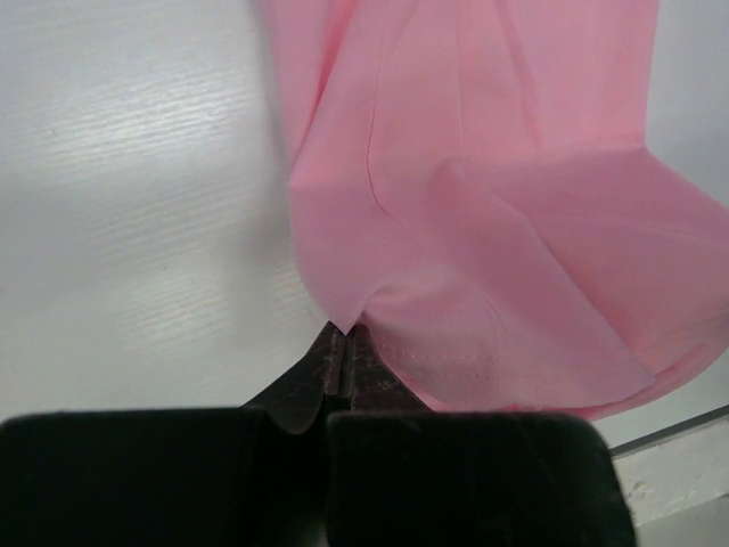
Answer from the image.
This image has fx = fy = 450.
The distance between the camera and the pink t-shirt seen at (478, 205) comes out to 0.217 m.
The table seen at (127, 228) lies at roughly 0.223 m from the camera.
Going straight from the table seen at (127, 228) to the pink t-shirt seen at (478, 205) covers 0.176 m.
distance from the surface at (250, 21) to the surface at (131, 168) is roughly 0.090 m
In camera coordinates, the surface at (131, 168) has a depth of 0.215 m.
